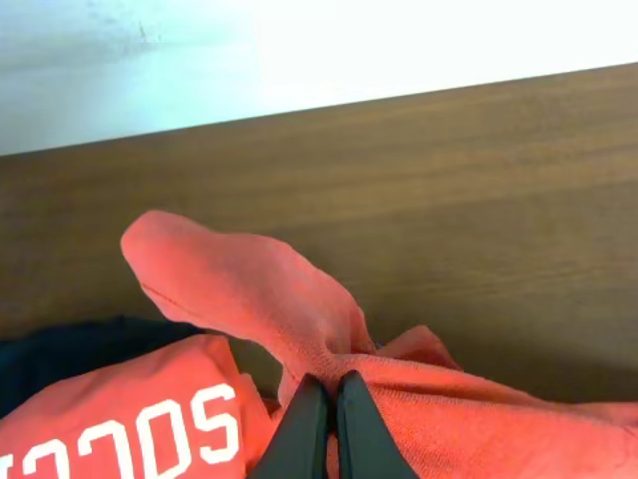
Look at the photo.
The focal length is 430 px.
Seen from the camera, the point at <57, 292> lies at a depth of 471 millimetres.
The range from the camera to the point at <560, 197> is 426 millimetres.
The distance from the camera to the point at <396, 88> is 495 millimetres.
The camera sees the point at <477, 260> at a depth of 415 millimetres.
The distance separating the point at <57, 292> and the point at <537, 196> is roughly 514 millimetres.
